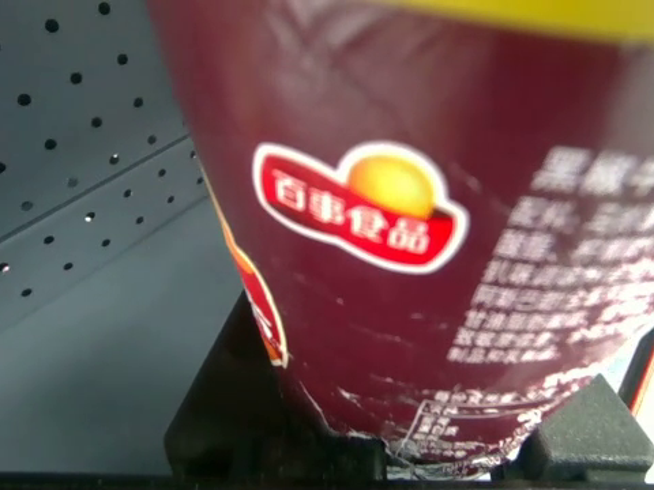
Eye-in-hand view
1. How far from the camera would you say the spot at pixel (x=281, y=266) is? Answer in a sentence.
From the viewpoint of this photo, the spot at pixel (x=281, y=266) is 4.9 cm away.
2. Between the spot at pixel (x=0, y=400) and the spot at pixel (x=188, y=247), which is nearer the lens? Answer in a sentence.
Weighing the spot at pixel (x=188, y=247) against the spot at pixel (x=0, y=400) for camera distance, the nearer is the spot at pixel (x=0, y=400).
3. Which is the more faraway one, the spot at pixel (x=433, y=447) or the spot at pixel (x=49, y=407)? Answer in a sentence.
Between the spot at pixel (x=433, y=447) and the spot at pixel (x=49, y=407), the more distant from the lens is the spot at pixel (x=49, y=407).
